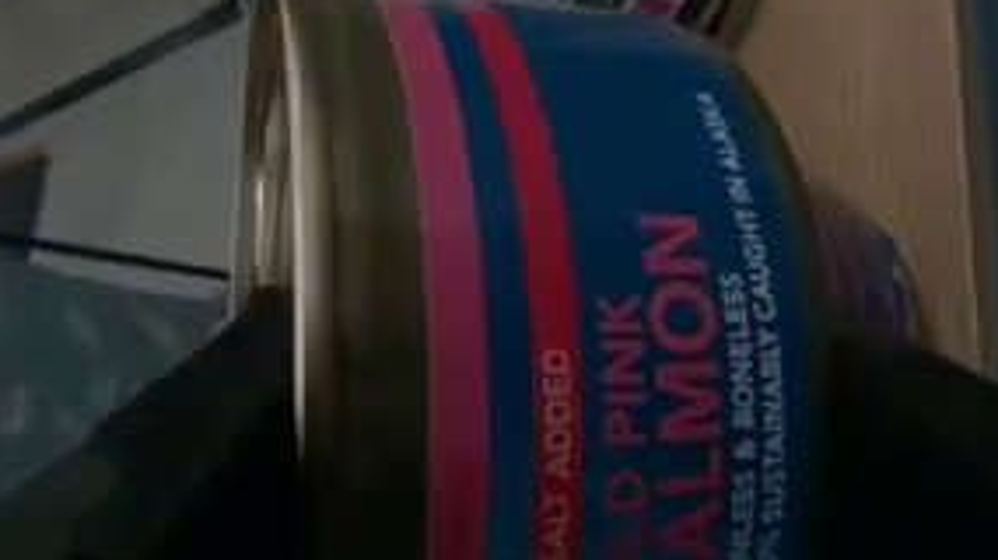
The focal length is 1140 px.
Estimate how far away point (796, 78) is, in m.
0.17
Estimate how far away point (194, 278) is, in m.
1.94
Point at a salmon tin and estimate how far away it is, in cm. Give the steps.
Location: (530, 225)
Endpoints: (295, 367), (816, 393)
Apparent size = sqrt((816 - 295)^2 + (393 - 367)^2) = 522 px
Real size: about 4.1 cm
Distance = focal length * real size / apparent size = 1140 * 4.1 / 522 = 9.0 cm
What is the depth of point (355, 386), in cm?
7.9
